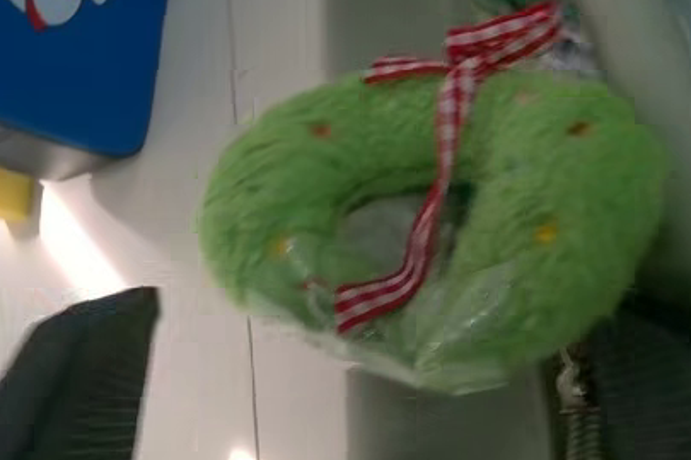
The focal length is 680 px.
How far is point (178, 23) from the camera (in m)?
0.523
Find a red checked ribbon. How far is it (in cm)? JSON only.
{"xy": [483, 48], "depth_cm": 9.1}
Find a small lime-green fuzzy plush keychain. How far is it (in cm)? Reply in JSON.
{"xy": [555, 162], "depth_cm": 7.8}
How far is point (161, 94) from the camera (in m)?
0.515
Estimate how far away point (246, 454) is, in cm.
36.3
